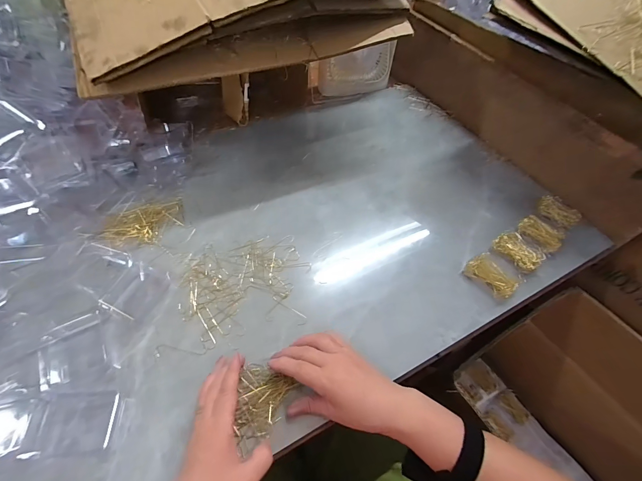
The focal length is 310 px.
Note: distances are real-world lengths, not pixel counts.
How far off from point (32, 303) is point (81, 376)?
124 millimetres

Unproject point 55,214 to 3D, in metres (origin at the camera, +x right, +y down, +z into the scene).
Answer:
(-0.412, -0.041, 0.479)

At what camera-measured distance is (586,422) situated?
662 mm

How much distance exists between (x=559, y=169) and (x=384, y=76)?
0.483m

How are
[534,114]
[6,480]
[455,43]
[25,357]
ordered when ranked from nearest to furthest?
[6,480] → [25,357] → [534,114] → [455,43]

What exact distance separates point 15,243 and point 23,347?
152 millimetres

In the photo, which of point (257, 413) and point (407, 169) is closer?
point (257, 413)

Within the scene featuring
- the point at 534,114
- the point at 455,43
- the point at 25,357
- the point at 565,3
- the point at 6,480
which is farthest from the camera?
the point at 455,43

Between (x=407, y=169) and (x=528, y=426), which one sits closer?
(x=407, y=169)

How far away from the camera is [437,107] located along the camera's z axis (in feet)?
2.619

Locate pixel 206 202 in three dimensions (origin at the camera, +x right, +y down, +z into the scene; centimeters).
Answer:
(-20.2, -6.8, 54.4)

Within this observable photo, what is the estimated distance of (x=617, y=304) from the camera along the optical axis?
0.640m

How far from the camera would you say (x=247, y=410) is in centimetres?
35.5

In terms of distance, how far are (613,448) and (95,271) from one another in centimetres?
100.9

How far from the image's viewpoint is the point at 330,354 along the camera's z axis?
358 millimetres

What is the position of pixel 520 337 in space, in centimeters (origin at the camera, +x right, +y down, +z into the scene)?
(47.0, 22.8, 72.6)

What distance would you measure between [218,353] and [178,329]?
0.067 meters

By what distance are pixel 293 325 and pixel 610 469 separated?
0.780 meters

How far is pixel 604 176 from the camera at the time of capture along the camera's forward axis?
552mm

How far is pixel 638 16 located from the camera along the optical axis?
46.7 centimetres

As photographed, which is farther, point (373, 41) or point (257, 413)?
point (373, 41)

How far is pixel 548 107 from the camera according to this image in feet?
1.903

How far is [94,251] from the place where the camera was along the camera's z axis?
46.8 cm
